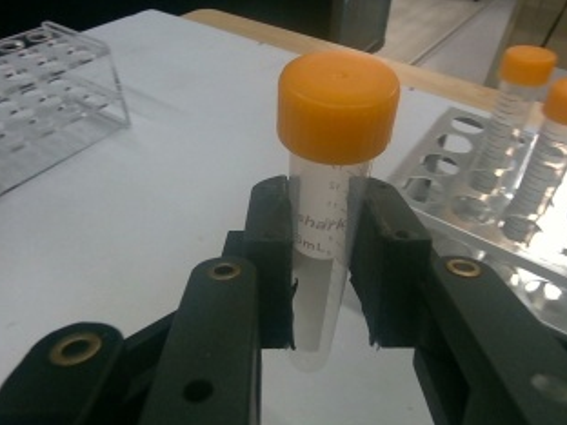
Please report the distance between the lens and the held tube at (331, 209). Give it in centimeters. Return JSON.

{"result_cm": 6.9}

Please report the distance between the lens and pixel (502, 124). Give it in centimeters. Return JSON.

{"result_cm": 18.7}

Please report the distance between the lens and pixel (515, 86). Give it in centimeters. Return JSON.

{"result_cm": 17.2}

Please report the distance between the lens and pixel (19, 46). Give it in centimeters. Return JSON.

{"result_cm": 31.0}

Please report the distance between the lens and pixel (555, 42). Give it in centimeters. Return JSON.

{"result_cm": 123.6}

